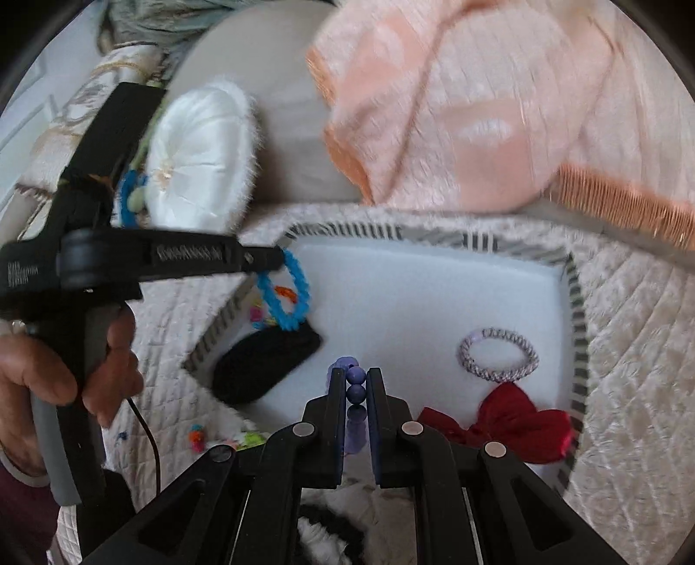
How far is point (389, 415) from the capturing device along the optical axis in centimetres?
8.2

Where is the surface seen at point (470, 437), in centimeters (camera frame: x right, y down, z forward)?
(7.5, 7.9, 14.0)

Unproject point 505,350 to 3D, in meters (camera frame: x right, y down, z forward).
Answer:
(0.123, 0.033, 0.185)

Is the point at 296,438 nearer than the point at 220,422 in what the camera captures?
Yes

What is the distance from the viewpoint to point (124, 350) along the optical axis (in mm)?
97

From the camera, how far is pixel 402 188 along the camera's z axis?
350mm

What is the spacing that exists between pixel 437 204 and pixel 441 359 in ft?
0.727

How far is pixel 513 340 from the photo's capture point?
0.608 feet

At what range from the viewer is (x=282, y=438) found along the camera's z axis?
2.63 inches

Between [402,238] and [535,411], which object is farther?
[402,238]

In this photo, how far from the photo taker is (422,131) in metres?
0.277

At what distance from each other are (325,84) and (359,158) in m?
0.139

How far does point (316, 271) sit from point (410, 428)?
26.0 centimetres

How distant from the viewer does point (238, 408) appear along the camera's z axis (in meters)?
0.220

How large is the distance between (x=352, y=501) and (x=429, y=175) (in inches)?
14.36

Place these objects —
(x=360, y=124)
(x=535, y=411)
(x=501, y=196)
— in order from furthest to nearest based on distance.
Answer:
(x=360, y=124), (x=501, y=196), (x=535, y=411)

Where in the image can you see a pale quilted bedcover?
(629, 370)

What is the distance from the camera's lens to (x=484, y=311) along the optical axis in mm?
213

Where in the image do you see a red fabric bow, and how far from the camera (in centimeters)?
[521,426], 12.7 centimeters

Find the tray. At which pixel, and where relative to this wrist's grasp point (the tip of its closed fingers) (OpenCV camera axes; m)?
(575,304), offset (0.182, -0.040, 0.031)
